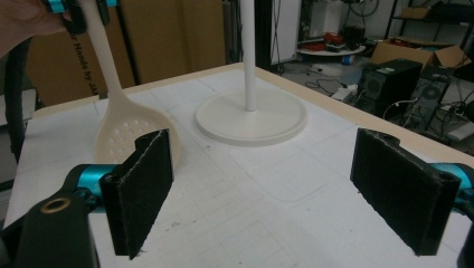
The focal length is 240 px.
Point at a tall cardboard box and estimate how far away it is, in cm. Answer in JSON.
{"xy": [173, 28], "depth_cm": 180.3}
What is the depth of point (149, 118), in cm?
30.0
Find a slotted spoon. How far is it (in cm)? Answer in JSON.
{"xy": [131, 120], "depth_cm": 29.1}
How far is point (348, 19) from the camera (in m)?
3.210
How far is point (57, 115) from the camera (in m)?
0.497
